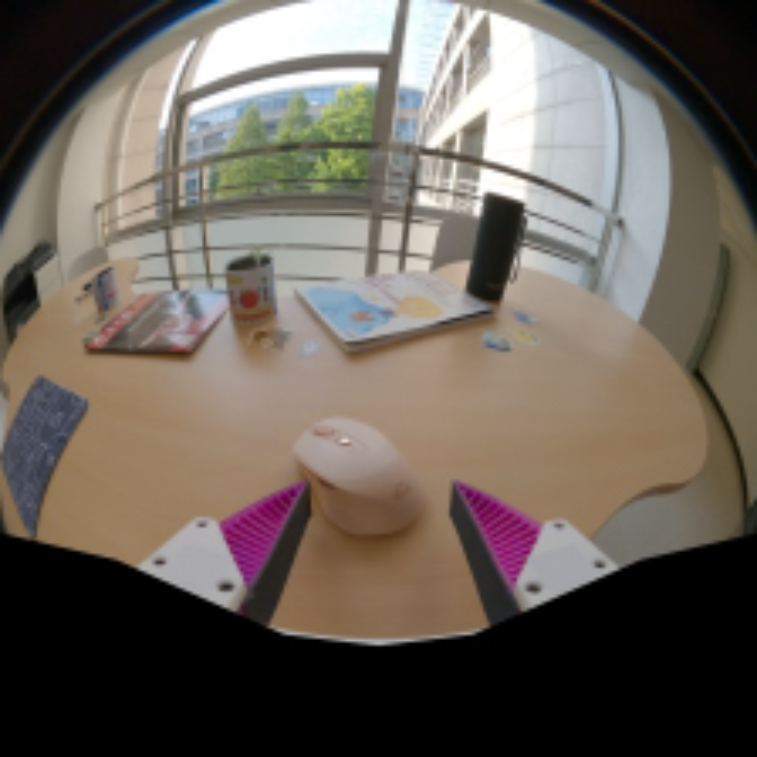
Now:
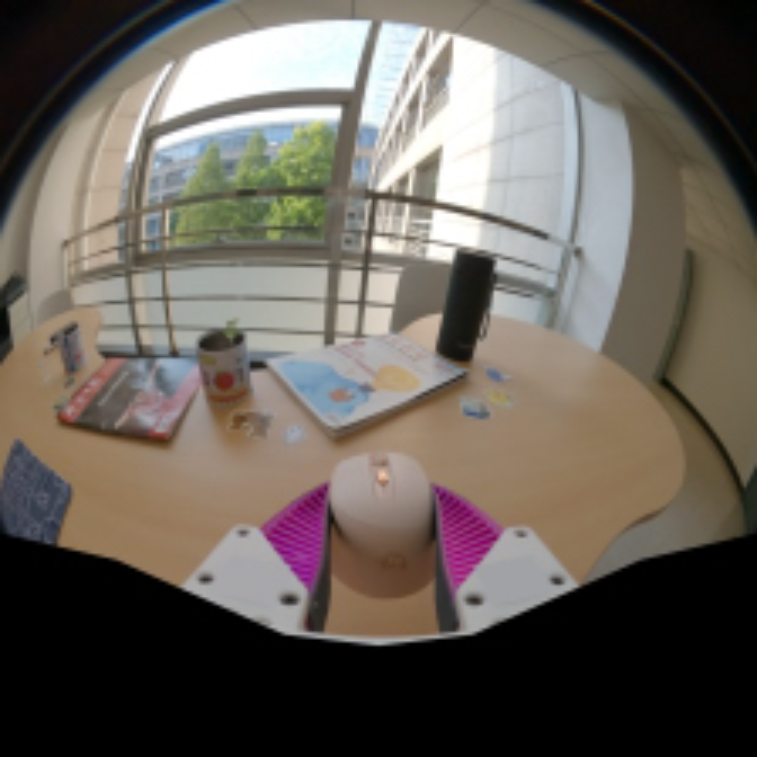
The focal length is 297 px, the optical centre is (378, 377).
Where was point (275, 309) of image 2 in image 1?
[316, 258]
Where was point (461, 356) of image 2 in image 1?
[490, 296]
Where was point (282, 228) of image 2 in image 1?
[325, 181]
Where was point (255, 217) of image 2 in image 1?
[298, 174]
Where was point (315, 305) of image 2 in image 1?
[356, 254]
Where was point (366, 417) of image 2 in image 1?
[382, 335]
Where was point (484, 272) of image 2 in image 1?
[514, 214]
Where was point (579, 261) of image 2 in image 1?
[621, 232]
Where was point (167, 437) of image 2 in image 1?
[189, 350]
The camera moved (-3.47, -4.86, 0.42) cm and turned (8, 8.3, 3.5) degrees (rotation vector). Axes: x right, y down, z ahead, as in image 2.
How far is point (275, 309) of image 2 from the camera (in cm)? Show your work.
In image 1: (316, 258)
Lens distortion: too large to triangulate
Estimated depth ≈ 172.3 cm
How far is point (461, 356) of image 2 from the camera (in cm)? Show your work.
In image 1: (490, 296)
Lens distortion: too large to triangulate
Estimated depth ≈ 57.2 cm
